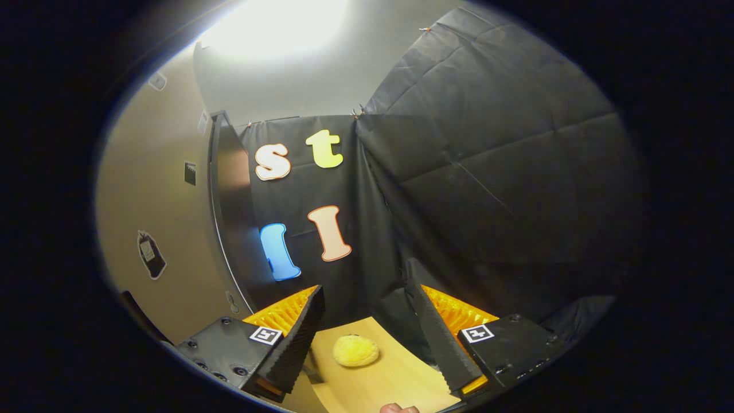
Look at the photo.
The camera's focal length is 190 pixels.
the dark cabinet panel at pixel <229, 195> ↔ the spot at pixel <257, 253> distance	224 mm
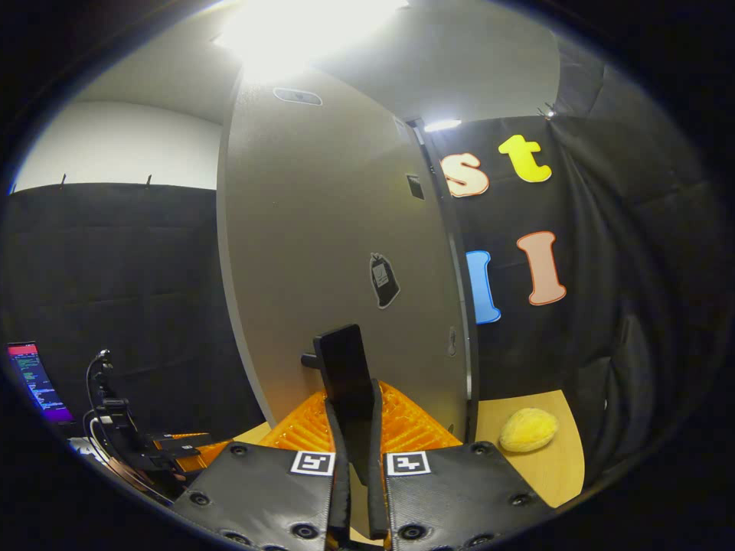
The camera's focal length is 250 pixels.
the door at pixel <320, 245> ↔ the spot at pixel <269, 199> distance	48 mm
